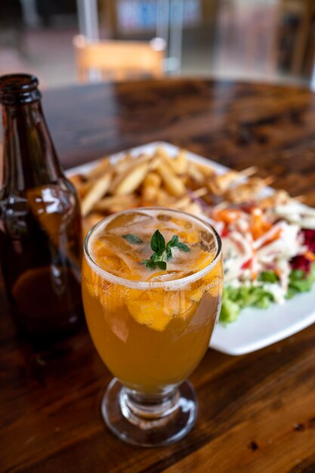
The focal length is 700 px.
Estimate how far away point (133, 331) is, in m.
0.45
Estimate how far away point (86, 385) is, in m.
0.53
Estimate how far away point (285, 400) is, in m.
0.52
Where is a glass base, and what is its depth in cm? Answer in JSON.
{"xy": [149, 414], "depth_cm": 51.5}
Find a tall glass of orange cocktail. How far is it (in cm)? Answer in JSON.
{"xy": [150, 316], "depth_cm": 44.3}
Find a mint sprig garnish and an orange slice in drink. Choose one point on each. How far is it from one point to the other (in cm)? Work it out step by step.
Mint sprig garnish: pixel (162, 250), depth ~ 44.8 cm
Orange slice in drink: pixel (149, 313), depth ~ 44.2 cm
Gap in the image plane ~ 4.1 cm
Depth gap = 44.8 - 44.2 = 0.6 cm
Total distance = sqrt(gap in the image plane**2 + depth gap**2) = sqrt(4.1**2 + 0.6**2) = 4.1 cm
